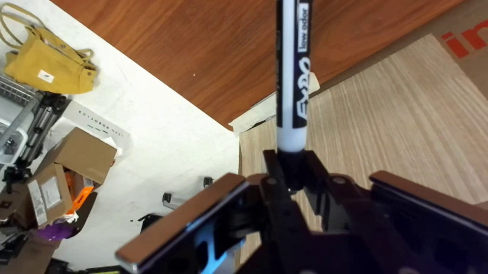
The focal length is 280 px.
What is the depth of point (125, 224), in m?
2.176
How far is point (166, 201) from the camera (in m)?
1.846
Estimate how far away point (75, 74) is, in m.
1.154
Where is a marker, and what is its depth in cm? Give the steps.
Location: (293, 76)
Endpoints: (276, 95), (308, 95)
Size in pixels = 308 − 276 = 32 px
Real size ≈ 1.7 cm
Depth = focal length × real size ÷ size in pixels = 280 × 1.7 ÷ 32 = 14.9 cm
